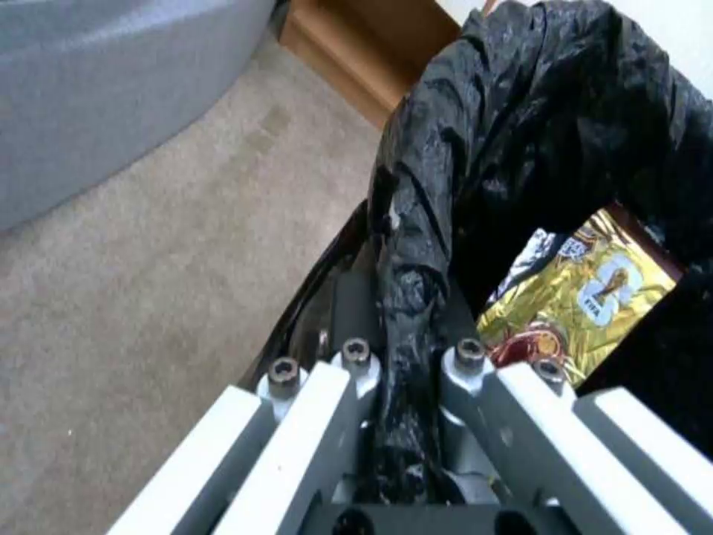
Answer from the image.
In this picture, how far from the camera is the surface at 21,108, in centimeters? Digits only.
33.9
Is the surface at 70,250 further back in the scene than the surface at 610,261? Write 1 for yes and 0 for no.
1
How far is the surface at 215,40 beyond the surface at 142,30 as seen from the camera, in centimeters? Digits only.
14.3
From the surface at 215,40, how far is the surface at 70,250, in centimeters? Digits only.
30.9
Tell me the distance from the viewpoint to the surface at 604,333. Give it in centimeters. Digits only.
20.8
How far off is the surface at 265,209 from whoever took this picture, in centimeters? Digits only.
63.7
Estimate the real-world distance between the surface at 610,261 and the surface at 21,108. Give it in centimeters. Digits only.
49.3
